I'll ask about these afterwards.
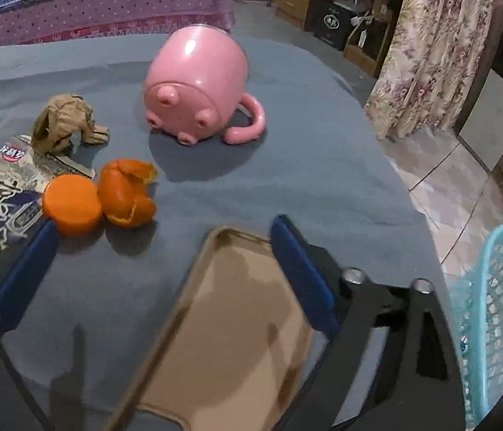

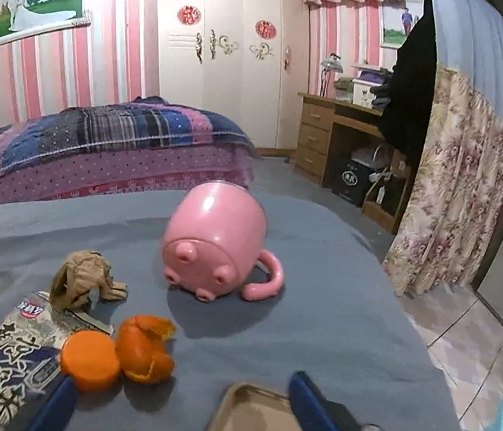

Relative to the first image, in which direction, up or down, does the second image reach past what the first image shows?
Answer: Up.
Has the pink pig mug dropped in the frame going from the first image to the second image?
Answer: Yes.
